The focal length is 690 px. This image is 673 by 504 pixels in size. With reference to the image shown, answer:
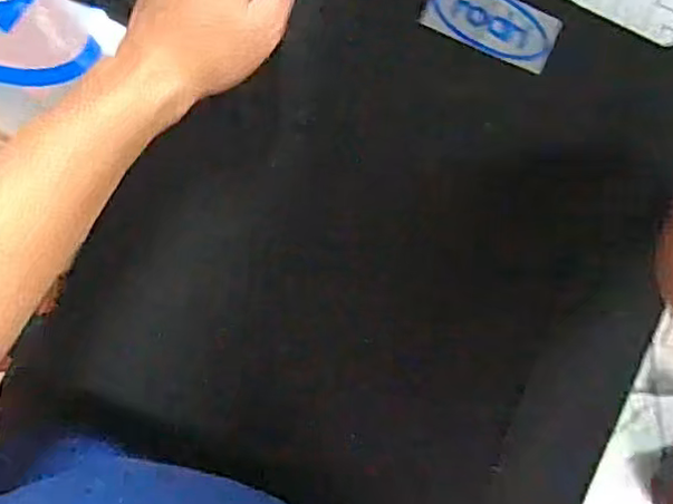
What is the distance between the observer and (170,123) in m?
0.375

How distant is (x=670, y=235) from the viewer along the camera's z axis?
449 millimetres

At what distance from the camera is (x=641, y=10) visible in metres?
0.500

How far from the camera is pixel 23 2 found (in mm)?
539

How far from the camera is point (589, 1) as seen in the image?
49.3 cm

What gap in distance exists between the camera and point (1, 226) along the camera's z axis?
31.8 centimetres

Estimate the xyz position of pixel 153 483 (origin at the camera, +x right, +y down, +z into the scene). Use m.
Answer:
(-0.118, 0.146, 0.453)

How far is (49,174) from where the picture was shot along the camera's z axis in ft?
1.087

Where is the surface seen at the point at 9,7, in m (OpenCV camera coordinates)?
(-0.273, -0.204, 0.534)

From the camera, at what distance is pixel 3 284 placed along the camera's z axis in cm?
32.2

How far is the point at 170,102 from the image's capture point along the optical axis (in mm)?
361
